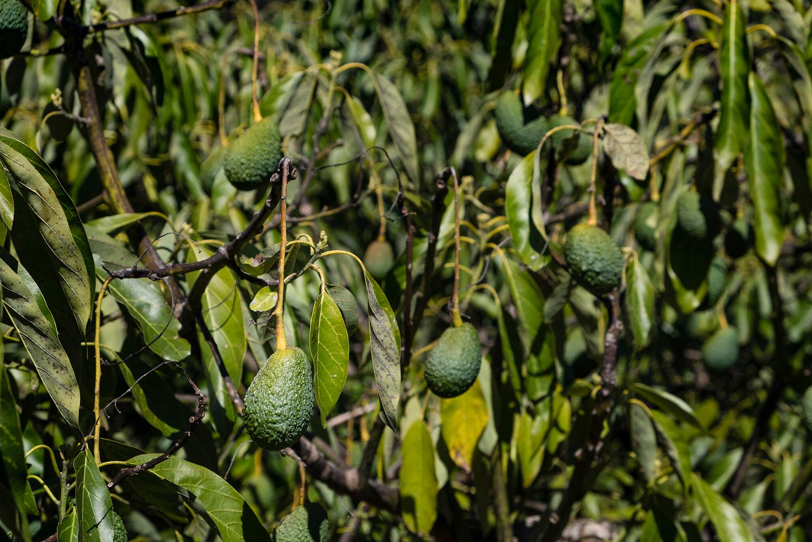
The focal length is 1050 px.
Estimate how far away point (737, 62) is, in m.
1.19
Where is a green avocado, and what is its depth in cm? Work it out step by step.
Pixel: (280, 399)
Opposite edges: (266, 448), (294, 346)
Size in pixels = sqrt((294 - 266)**2 + (448 - 346)**2) = 106 px
Actual size ~ 8.2 cm
Distance = focal length * actual size / size in pixels = 1050 * 8.2 / 106 = 81.2 cm
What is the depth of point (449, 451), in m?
1.16
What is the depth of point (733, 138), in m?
1.15
